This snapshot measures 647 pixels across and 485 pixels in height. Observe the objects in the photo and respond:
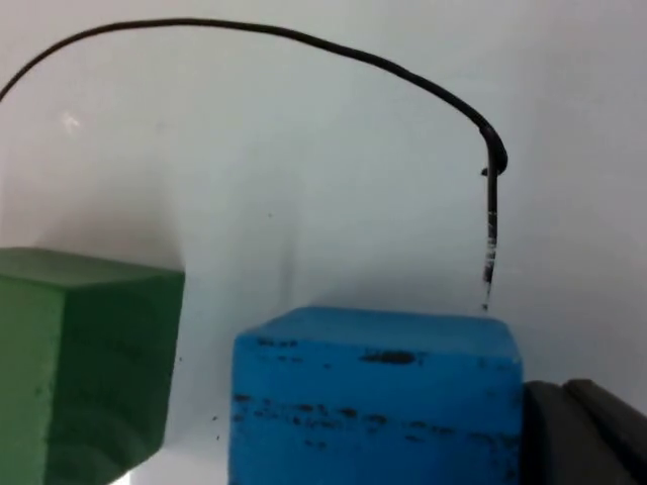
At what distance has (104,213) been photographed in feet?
0.571

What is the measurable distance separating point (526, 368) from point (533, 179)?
1.78 inches

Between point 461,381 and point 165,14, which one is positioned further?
point 165,14

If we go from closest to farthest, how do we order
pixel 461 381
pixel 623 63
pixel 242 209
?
pixel 461 381
pixel 623 63
pixel 242 209

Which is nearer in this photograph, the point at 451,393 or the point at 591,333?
the point at 451,393

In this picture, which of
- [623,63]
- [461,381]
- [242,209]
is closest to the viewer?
[461,381]

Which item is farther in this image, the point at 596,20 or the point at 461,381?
the point at 596,20

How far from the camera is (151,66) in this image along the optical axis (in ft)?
0.562

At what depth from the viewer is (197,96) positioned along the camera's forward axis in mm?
168

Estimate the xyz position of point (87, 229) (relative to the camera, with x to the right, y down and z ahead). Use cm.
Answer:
(-6.6, -0.8, 17.5)

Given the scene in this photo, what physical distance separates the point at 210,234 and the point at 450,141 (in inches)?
2.65

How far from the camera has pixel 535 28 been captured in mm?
148

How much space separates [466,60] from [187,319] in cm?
9.9

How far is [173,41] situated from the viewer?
0.557 ft

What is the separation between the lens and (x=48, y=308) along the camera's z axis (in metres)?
0.121

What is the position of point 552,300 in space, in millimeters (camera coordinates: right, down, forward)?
(55, 10, 147)

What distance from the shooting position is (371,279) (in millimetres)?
157

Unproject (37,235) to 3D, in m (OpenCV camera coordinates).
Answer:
(-0.082, -0.007, 0.179)

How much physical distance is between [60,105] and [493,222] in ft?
0.409

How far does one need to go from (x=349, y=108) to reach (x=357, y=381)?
0.080 m

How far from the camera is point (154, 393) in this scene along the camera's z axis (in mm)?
160

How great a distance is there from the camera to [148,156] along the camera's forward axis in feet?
0.562

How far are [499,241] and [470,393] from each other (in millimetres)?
59
